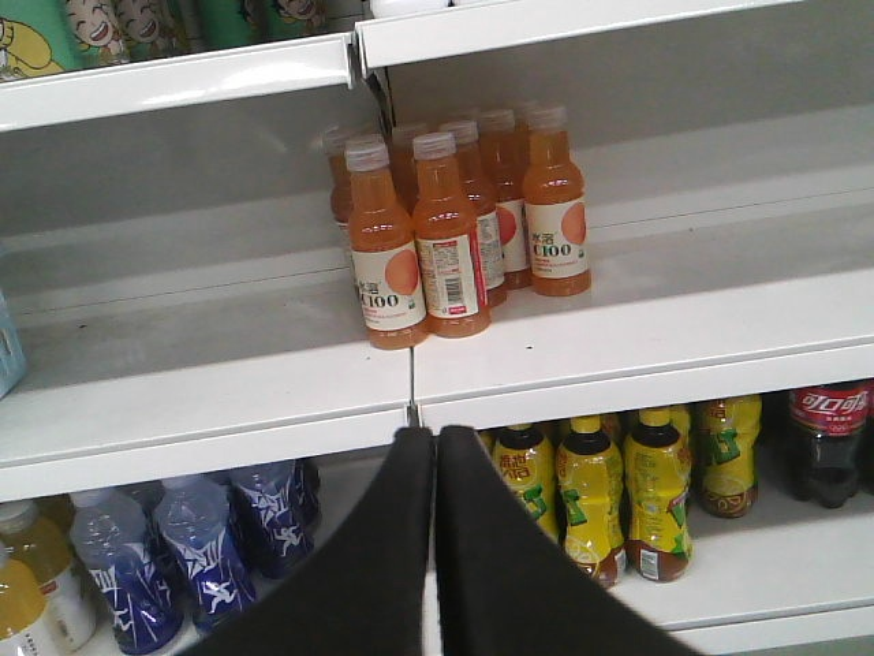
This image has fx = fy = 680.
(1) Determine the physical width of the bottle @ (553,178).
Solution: 0.057 m
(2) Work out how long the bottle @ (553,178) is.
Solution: 0.197 m
